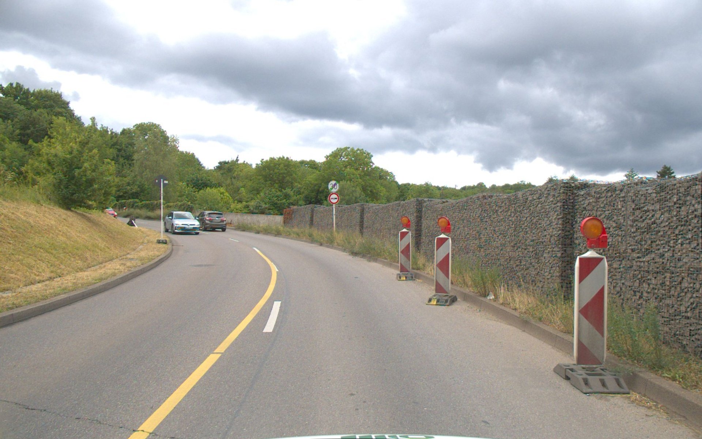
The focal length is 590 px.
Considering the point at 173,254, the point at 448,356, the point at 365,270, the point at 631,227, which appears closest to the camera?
the point at 448,356

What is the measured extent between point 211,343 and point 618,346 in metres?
4.66

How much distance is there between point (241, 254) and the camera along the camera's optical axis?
24.4 metres

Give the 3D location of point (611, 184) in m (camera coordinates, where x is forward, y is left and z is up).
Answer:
(8.78, -3.79, 0.44)

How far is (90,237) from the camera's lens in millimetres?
19788

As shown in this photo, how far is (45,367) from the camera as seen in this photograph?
6116mm

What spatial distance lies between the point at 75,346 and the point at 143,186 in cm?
7486

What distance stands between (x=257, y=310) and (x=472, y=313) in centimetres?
360

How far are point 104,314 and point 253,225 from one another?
37.6 m

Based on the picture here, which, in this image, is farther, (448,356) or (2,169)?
(2,169)

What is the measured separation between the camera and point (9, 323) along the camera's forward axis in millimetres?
8324

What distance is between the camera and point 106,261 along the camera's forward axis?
18.0 metres

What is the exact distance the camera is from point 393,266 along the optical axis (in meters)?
18.1

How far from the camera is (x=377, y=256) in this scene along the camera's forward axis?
2048 centimetres

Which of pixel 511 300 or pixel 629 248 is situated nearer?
pixel 629 248

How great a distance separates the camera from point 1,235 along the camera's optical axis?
14.1 metres

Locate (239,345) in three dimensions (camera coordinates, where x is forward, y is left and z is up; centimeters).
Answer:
(718, 143, -150)

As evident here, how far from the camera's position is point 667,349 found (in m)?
5.67

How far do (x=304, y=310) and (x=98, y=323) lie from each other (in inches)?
127

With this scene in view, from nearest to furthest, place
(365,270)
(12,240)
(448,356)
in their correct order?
(448,356), (12,240), (365,270)

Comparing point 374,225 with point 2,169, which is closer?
point 2,169

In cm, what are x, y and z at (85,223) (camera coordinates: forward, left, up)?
(2261, 1040, -27)

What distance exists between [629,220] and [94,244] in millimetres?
16637
